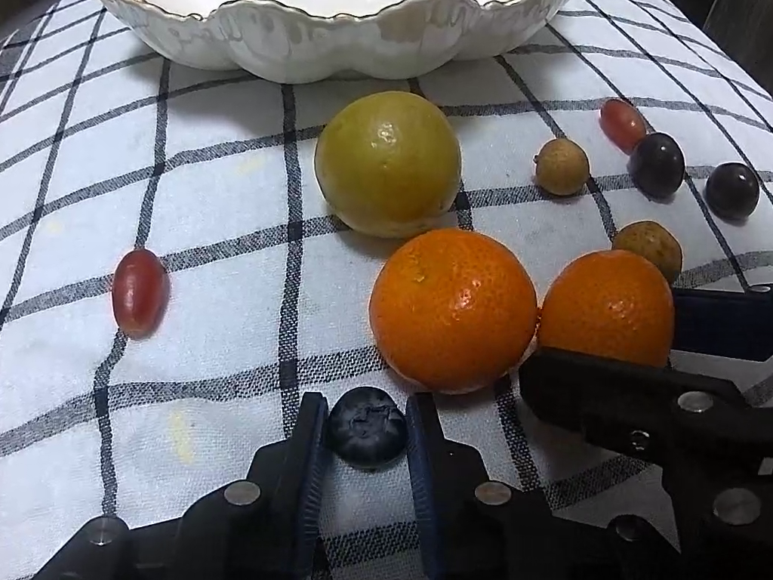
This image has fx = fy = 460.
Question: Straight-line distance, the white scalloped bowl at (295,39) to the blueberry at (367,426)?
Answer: Approx. 131 mm.

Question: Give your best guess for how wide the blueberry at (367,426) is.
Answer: Approx. 23 mm.

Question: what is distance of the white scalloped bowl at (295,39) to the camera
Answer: Approx. 148 mm.

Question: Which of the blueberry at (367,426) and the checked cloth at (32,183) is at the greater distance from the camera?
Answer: The checked cloth.

